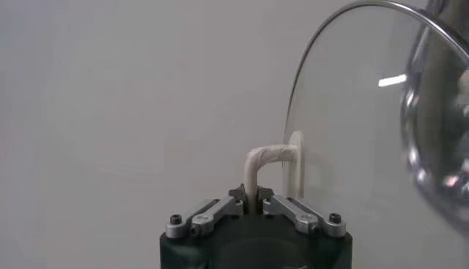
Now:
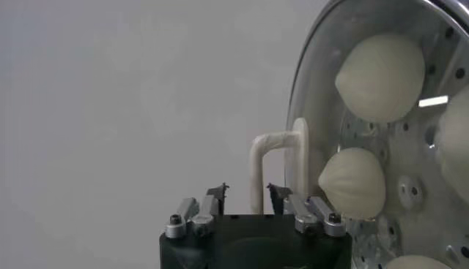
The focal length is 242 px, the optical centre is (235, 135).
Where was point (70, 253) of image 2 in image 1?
[173, 169]
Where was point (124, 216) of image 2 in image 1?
[221, 145]
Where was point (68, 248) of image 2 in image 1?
[172, 164]
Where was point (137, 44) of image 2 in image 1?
out of view
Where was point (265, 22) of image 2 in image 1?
out of view
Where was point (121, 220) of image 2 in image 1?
[218, 148]
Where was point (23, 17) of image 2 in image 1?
out of view
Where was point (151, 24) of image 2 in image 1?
out of view
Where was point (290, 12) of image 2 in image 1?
out of view
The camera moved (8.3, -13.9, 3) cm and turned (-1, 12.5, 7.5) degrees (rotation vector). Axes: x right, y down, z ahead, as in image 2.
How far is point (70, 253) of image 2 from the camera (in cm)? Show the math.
Match in image 1: (173, 169)
Lens distortion: small
Without the rotation = (173, 169) rotated by (1, -12.5, -7.5) degrees = (118, 179)
Disparity in y = 179 - 253 = -74 px
Pixels from centre = 179 - 135 = 44 px
Depth = (focal length × move down - pixels from centre × move ahead) / disparity = (242 × (-13.9) - 44 × 3) / (-74) = (-3363.8 - 132) / (-74) = -3495.8 / (-74) = 47.2 cm
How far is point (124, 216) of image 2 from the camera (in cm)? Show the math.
Match in image 1: (221, 145)
Lens distortion: small
Without the rotation = (221, 145) rotated by (1, -12.5, -7.5) degrees = (168, 146)
Disparity in y = 146 - 216 = -70 px
Pixels from centre = 146 - 135 = 11 px
Depth = (focal length × move down - pixels from centre × move ahead) / disparity = (242 × (-13.9) - 11 × 3) / (-70) = (-3363.8 - 33) / (-70) = -3396.8 / (-70) = 48.5 cm
